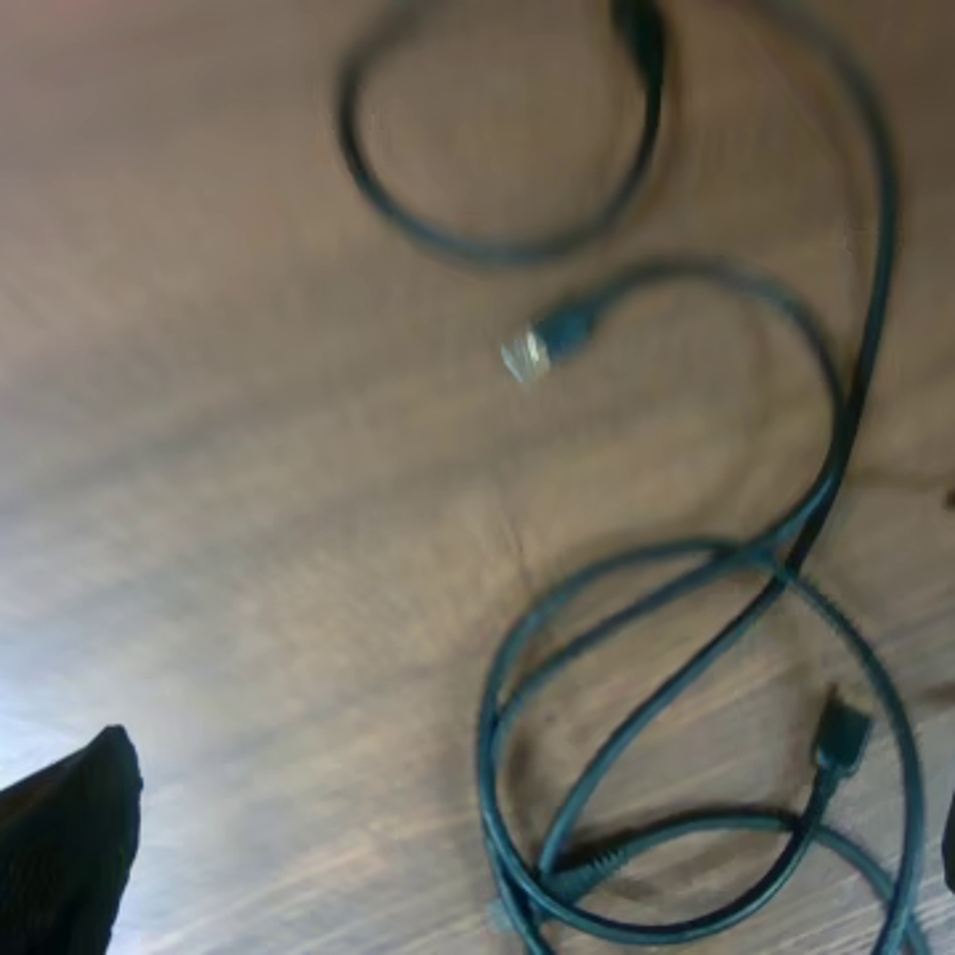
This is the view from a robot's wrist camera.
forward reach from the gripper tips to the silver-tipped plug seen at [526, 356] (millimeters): 225
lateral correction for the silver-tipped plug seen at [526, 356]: left
